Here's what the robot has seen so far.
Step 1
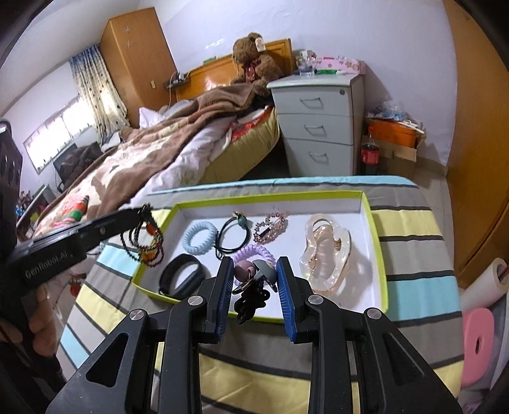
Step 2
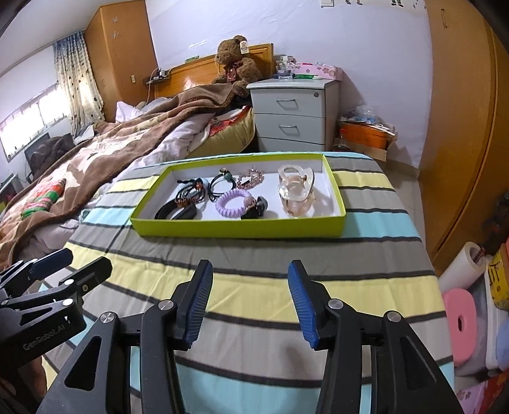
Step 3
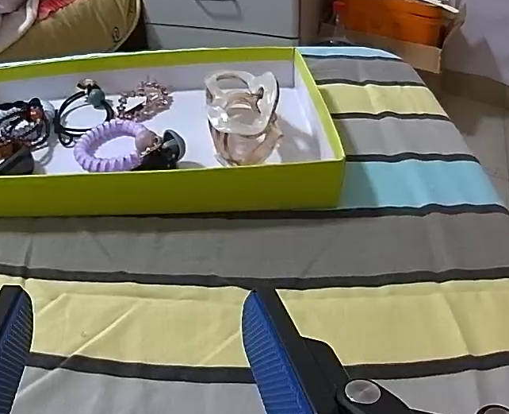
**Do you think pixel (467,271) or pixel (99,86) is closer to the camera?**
pixel (467,271)

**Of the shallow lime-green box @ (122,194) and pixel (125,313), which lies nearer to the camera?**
pixel (125,313)

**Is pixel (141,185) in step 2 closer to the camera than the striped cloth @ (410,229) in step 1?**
No.

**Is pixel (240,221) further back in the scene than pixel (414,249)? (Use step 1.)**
Yes.

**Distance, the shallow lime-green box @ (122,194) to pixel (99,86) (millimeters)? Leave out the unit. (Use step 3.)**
150

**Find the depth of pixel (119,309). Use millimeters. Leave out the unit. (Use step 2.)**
171

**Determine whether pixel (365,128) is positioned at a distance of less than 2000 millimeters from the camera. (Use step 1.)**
Yes.

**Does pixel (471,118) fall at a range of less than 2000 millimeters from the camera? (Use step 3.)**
Yes.

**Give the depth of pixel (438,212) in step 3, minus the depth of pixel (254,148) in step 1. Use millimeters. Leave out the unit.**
-605

